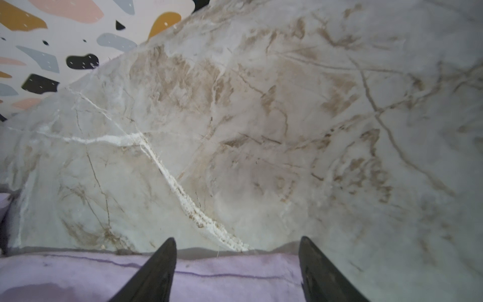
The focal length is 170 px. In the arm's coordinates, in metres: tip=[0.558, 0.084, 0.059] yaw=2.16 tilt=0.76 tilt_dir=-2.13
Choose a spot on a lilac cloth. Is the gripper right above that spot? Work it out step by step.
Lilac cloth: pixel (68, 276)
Where the gripper would land: (253, 230)
Offset right in the picture ≈ -0.215 m
Offset up in the picture ≈ -0.059 m
Picture right, in the arm's axes = (cos(yaw), sin(yaw)) = (cos(2.16), sin(2.16)) = (-0.556, 0.831)
Picture up, in the arm's axes = (-sin(yaw), cos(yaw)) = (-0.831, -0.556)
Move = offset right * picture right + offset up * picture up = -0.215 * (-0.556, 0.831) + (-0.059) * (-0.831, -0.556) = (0.169, -0.146) m
Goal = tip + move = (0.558, 0.084) + (0.169, -0.146) = (0.727, -0.062) m
Distance to move = sqrt(0.169^2 + (-0.146)^2) = 0.223 m
Lined up (within 0.02 m)? 0.223 >= 0.02, so no
